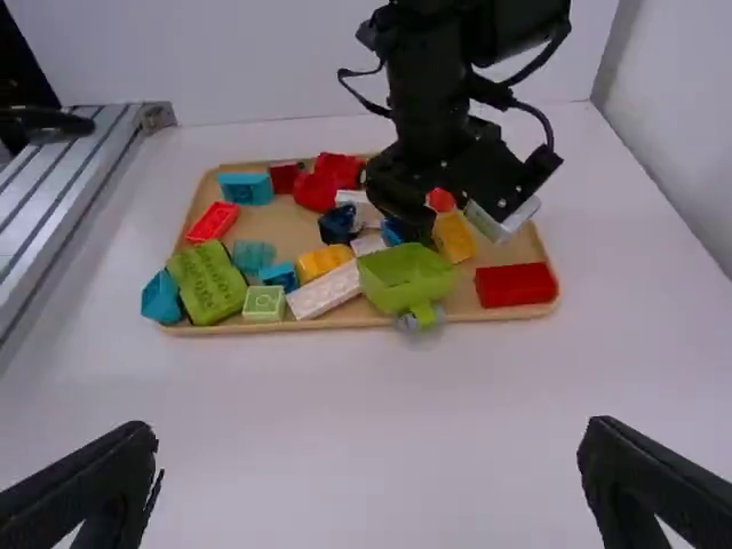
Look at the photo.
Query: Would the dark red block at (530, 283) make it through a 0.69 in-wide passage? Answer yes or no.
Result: No
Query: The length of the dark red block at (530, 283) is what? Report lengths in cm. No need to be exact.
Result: 7 cm
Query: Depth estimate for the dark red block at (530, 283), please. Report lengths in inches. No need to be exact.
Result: 16 in
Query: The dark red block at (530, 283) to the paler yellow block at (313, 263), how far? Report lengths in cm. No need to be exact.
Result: 20 cm
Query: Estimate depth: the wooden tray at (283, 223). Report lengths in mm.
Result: 505 mm
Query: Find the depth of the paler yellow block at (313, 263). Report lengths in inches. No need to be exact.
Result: 17 in
